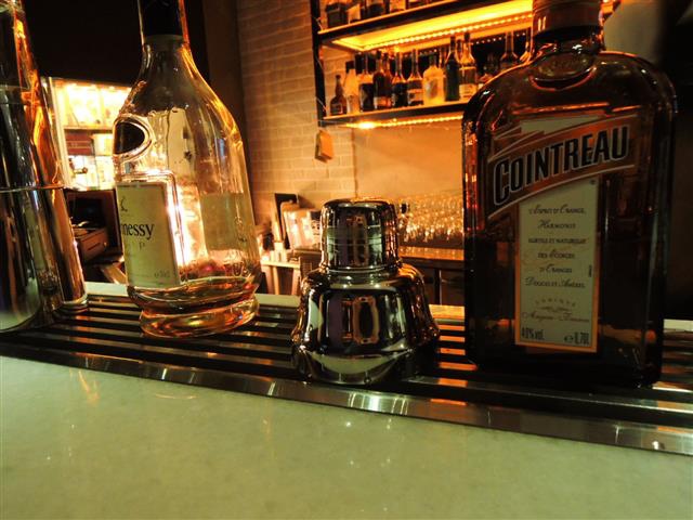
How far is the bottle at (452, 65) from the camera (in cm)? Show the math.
Edges: (452, 37), (452, 101)
True size ≈ 31.0 cm
Size in the image = 101 − 37 = 64 px
Focal length ≈ 480 px
Depth = focal length × true size / size in the image = 480 × 31.0 / 64 = 232.5 cm
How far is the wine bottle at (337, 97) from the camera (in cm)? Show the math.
Edges: (336, 73), (339, 115)
True size ≈ 23.4 cm
Size in the image = √((339 − 336)² + (115 − 73)²) = 42 px
Depth = focal length × true size / size in the image = 480 × 23.4 / 42 = 267.4 cm
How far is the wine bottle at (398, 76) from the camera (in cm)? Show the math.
Edges: (398, 52), (400, 107)
True size ≈ 28.4 cm
Size in the image = √((400 − 398)² + (107 − 52)²) = 55 px
Depth = focal length × true size / size in the image = 480 × 28.4 / 55 = 247.9 cm
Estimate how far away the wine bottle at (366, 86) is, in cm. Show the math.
Edges: (366, 53), (367, 111)
True size ≈ 31.2 cm
Size in the image = √((367 − 366)² + (111 − 53)²) = 58 px
Depth = focal length × true size / size in the image = 480 × 31.2 / 58 = 258.2 cm
